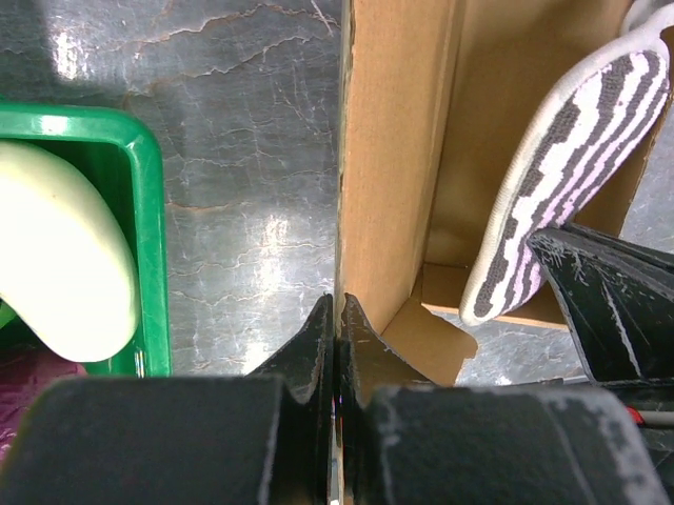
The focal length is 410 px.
In this picture, how far from the camera is the spot at pixel (152,401)? Give it in cm. Answer in JSON.
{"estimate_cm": 3.3}
What's the depth of the spot at pixel (147,268) in this frame? Give it in cm. Answer in JSON.
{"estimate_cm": 18.4}
Compute the depth of the spot at pixel (56,120) in camera coordinates. Give it in cm. Answer in JSON.
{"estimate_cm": 14.7}
In this picture, how far from the camera is the spot at pixel (316,210)? Give it in cm. Answer in JSON.
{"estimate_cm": 27.3}
I want to know how far the spot at pixel (24,402) is from the camera. Give it in cm. Answer in JSON.
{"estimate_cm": 19.0}
Find which of the spot at pixel (302,43) and the spot at pixel (596,139) lies farther from the camera. Answer in JSON.
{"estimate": "spot at pixel (302,43)"}
